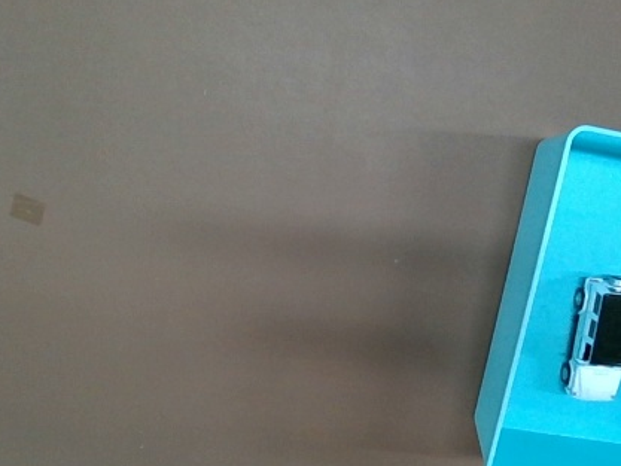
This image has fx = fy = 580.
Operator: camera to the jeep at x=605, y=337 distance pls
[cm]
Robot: 51 cm
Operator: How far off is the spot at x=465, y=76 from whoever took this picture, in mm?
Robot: 532 mm
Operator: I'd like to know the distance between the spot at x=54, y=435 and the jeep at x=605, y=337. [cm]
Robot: 57 cm
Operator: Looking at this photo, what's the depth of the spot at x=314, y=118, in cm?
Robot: 55 cm
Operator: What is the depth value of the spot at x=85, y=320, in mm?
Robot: 599 mm
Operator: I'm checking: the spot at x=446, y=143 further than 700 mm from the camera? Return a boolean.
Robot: false
